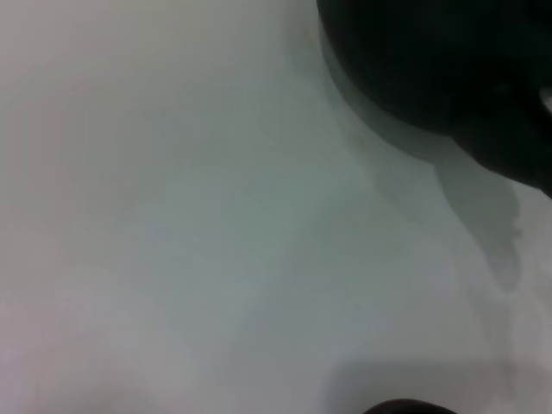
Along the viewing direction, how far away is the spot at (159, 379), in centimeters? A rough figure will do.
Somewhere near 20 cm.
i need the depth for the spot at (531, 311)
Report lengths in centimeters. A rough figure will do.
Roughly 24 cm from the viewpoint.
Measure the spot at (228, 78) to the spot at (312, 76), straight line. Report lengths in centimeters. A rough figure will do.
Just about 4 cm.
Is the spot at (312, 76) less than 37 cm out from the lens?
Yes.
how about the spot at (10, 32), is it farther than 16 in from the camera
No.
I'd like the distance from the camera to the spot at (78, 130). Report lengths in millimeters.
214 mm.
